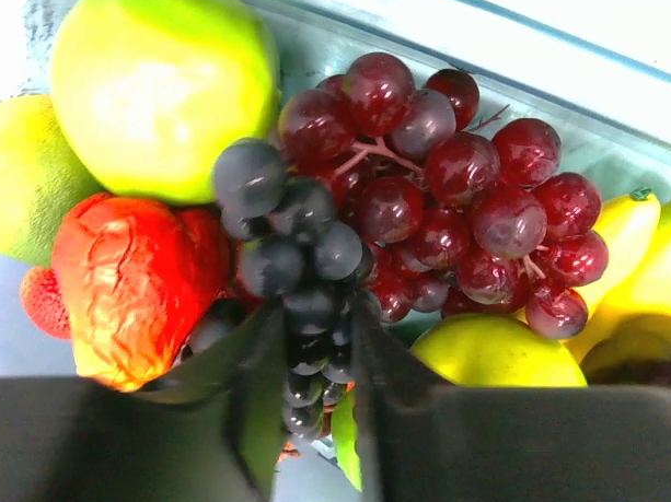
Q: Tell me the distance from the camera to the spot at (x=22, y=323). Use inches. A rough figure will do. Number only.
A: 8
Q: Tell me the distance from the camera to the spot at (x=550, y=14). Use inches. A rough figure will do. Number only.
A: 6
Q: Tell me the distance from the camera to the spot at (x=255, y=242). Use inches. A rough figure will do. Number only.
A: 5
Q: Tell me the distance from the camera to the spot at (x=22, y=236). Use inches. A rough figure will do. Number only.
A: 6
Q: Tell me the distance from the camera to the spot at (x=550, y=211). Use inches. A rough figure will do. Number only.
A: 5
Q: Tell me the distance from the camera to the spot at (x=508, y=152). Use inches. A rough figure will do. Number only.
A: 5
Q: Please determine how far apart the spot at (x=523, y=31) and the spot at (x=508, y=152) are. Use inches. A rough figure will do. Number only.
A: 3
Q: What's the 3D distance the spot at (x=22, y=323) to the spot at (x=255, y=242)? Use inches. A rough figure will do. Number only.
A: 7
